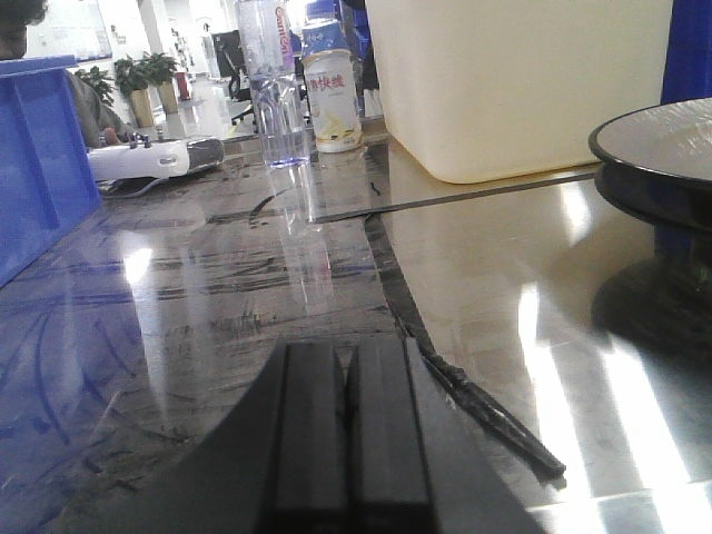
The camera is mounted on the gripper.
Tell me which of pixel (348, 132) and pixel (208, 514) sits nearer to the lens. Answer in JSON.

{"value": "pixel (208, 514)"}

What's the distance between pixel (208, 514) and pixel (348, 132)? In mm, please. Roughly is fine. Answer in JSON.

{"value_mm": 693}

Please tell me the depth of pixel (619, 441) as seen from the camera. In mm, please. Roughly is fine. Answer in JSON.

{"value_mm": 209}

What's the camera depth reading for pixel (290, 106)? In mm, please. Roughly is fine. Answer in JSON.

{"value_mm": 694}

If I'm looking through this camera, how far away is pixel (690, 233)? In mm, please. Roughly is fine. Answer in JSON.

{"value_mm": 259}

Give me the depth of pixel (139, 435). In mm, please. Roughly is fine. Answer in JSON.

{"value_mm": 254}

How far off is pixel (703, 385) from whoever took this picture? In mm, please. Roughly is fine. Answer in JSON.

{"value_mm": 231}

